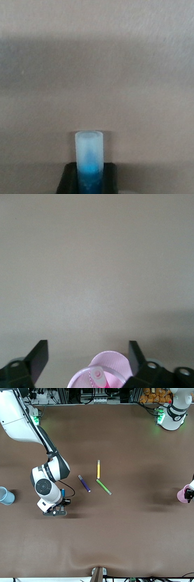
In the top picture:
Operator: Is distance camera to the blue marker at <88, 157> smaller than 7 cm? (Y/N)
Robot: N
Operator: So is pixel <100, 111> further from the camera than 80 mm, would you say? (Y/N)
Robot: Y
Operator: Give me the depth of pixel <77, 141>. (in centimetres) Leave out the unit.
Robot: 14.8
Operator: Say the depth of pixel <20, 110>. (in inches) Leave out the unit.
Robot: 6.1
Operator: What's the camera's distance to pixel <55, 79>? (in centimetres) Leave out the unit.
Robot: 15.1
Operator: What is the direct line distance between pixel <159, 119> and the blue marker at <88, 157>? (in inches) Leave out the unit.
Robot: 1.8
